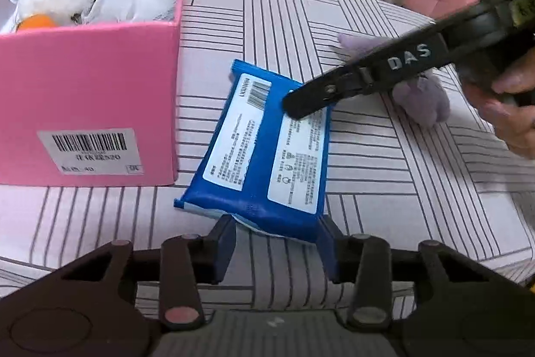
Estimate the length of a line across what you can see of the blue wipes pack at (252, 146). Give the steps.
Actual size ≈ 7.1 cm
Opposite edges: (212, 135), (327, 168)
Apparent size = √((327 − 212)² + (168 − 135)²) = 120 px
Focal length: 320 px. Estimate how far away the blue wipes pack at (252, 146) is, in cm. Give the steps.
Depth = focal length × actual size ÷ apparent size = 320 × 7.1 ÷ 120 = 18.9 cm
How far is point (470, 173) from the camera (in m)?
0.242
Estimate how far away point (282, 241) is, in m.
0.173
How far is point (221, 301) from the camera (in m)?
0.147
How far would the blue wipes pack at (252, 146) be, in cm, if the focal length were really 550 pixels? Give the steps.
Depth = focal length × actual size ÷ apparent size = 550 × 7.1 ÷ 120 = 32.5 cm
